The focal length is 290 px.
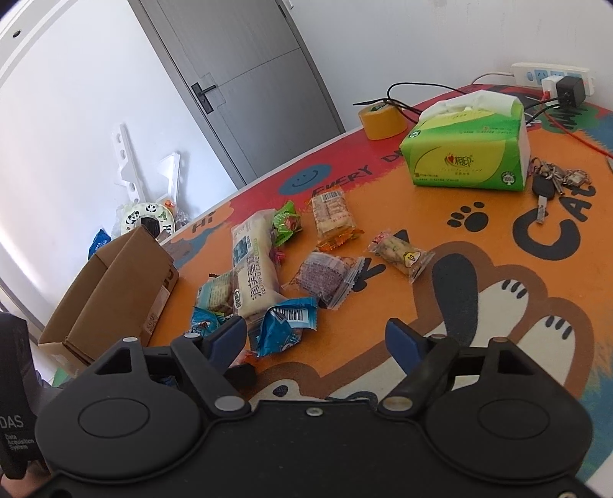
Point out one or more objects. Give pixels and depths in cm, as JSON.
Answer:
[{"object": "orange table mat", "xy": [479, 307], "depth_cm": 17.6}, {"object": "blue foil snack", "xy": [286, 330], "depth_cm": 21.5}]

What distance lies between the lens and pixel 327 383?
0.186m

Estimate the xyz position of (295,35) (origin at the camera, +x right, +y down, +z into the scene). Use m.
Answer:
(-0.128, -1.456, 1.516)

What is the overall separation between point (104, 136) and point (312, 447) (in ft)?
7.163

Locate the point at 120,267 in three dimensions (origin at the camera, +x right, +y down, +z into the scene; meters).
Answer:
(-0.239, 0.018, 0.295)

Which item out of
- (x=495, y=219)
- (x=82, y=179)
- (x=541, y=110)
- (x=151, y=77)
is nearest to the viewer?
(x=495, y=219)

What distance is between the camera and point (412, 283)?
21.9cm

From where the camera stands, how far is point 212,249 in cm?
42.5

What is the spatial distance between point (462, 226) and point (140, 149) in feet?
6.618

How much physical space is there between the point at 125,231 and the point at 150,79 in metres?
1.010

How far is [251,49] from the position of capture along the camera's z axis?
149.7 cm

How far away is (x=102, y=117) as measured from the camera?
1.387 metres

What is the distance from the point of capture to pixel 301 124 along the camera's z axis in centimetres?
186.8

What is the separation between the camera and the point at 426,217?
0.270 m

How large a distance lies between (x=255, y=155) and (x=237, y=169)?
6.37 inches

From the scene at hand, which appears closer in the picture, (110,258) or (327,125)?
(110,258)

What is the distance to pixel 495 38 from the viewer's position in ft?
1.404

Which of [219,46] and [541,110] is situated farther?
[219,46]
